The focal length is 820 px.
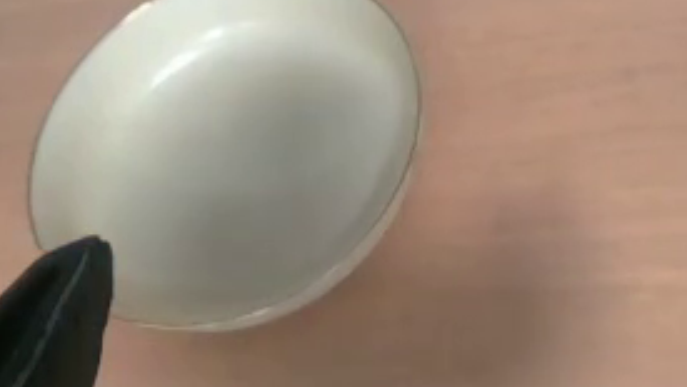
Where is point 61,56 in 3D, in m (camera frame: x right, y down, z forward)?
(-0.111, -0.054, 0.334)

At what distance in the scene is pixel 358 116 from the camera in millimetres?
274

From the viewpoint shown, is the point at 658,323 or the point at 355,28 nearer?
the point at 658,323

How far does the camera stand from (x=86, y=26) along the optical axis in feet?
1.120

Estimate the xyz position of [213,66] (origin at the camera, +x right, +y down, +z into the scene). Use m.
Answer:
(-0.046, -0.045, 0.303)

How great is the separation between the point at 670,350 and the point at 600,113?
79 mm

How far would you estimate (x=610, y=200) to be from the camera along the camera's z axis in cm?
23.1

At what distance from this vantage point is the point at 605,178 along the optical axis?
0.235 meters

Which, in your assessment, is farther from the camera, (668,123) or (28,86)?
(28,86)

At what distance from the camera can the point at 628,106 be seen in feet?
0.811

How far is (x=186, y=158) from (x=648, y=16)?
159 millimetres

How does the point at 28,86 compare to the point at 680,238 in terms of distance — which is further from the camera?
the point at 28,86

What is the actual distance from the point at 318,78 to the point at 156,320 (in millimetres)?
101

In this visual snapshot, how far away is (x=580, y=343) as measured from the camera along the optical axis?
8.27 inches

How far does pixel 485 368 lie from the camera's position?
0.701ft

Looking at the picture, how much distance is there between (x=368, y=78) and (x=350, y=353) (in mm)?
100

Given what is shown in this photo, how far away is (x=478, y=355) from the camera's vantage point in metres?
0.216

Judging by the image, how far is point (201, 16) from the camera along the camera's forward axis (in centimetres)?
30.6

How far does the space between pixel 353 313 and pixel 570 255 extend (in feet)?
0.208

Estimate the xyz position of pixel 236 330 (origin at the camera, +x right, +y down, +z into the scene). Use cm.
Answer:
(-3.1, 4.1, 23.9)

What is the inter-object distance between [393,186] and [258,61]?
8.5cm
